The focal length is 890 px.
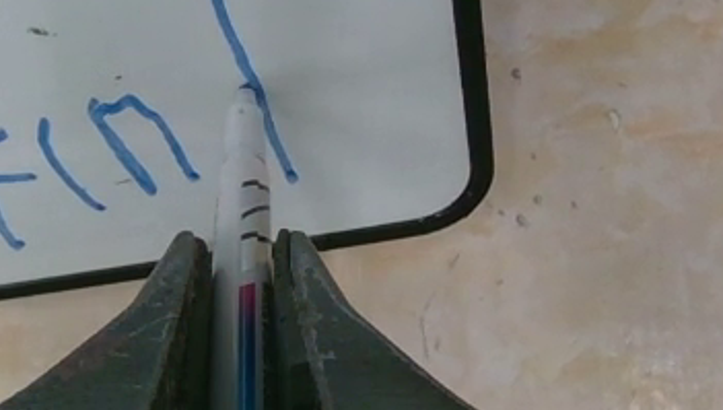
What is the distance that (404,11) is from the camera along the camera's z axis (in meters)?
0.187

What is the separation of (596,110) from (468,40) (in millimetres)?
85

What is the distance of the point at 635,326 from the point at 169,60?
15.0 cm

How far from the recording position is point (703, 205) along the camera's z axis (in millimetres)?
261

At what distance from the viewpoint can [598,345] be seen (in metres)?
0.258

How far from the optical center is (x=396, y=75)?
0.655 feet

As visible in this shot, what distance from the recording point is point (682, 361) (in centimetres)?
25.7

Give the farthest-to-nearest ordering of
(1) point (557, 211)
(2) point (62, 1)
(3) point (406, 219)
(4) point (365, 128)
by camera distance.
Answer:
(1) point (557, 211)
(3) point (406, 219)
(4) point (365, 128)
(2) point (62, 1)

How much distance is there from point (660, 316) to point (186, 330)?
0.630 ft

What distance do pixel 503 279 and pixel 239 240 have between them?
0.460ft

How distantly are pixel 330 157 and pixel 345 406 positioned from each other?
0.141m

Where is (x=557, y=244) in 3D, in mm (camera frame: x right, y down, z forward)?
(55, 10, 262)

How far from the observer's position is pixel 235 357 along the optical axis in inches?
3.99

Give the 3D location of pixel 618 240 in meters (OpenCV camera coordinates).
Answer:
(0.072, 0.009, 0.261)

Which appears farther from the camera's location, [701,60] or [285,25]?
[701,60]

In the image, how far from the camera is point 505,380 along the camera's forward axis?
0.848 feet

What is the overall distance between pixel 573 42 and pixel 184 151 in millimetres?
126

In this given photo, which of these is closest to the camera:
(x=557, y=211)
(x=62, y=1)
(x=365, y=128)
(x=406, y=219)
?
(x=62, y=1)

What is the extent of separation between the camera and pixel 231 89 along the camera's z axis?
19.9cm

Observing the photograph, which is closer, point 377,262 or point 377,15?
point 377,15

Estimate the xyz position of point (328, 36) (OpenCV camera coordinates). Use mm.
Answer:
(-7, -36, 190)

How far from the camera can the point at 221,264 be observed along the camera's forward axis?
0.403 ft

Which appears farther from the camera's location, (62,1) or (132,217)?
(132,217)
